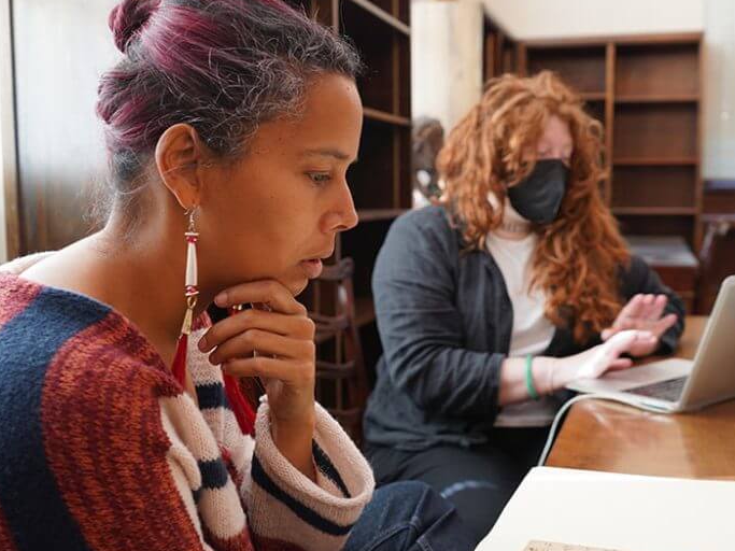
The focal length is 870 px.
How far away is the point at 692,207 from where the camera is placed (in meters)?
5.46

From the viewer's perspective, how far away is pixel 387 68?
117 inches

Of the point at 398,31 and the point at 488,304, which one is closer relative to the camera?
the point at 488,304

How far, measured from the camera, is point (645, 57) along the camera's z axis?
217 inches

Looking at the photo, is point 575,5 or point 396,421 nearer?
point 396,421

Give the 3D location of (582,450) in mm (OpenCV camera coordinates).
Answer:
(268, 218, 1067)

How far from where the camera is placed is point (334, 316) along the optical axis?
2302 millimetres

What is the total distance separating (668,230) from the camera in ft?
18.2

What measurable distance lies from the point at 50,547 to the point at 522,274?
1.32 metres

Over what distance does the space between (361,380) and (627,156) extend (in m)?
3.90

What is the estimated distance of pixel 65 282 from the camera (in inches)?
31.2

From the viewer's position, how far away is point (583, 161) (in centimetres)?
188

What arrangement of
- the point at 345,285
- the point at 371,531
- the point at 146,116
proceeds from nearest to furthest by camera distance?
1. the point at 146,116
2. the point at 371,531
3. the point at 345,285

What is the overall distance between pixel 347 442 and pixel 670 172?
501 cm

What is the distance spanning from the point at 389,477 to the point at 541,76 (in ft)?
3.13

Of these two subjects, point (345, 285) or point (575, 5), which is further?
point (575, 5)

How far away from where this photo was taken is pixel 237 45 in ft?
2.71

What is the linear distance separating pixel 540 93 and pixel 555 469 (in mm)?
1086

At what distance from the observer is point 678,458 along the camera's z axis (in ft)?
3.40

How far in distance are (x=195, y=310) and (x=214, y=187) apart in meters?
0.13

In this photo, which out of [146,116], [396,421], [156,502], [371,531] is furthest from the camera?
[396,421]

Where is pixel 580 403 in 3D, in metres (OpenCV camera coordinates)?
(0.33, 0.19, 1.31)

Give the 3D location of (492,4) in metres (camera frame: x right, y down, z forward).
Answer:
(0.87, -1.88, 5.98)
